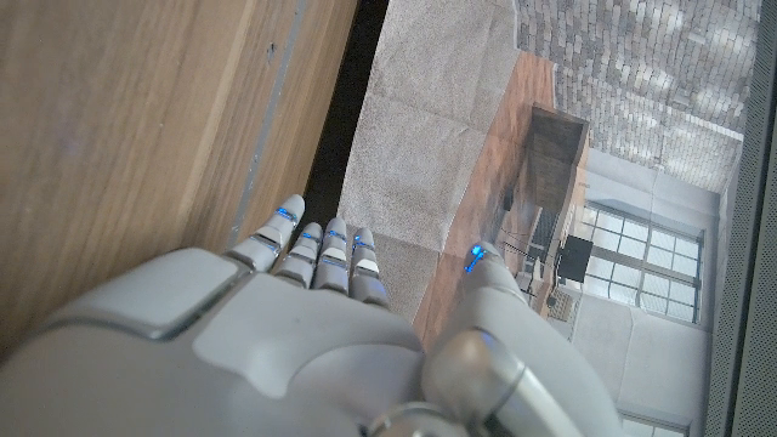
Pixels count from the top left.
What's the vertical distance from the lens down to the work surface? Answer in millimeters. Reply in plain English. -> The camera is 103 millimetres above the work surface.
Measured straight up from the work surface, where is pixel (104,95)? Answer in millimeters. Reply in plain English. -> Measured up from the work surface, pixel (104,95) is at 0 millimetres.
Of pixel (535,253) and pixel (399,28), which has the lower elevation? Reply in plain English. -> Of pixel (535,253) and pixel (399,28), pixel (399,28) is lower.
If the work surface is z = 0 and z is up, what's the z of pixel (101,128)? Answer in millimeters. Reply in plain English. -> Measured up from the work surface, pixel (101,128) is at 0 millimetres.
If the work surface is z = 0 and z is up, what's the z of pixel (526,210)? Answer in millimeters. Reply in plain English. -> Measured up from the work surface, pixel (526,210) is at 400 millimetres.
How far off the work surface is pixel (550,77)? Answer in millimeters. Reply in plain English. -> Measured up from the work surface, pixel (550,77) is at 388 millimetres.
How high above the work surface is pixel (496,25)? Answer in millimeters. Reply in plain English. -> Pixel (496,25) is 259 millimetres above the work surface.
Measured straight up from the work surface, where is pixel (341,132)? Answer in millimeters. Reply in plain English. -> Relative to the work surface, the height of pixel (341,132) is 35 millimetres.
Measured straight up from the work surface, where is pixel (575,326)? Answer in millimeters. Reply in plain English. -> Relative to the work surface, the height of pixel (575,326) is 545 millimetres.
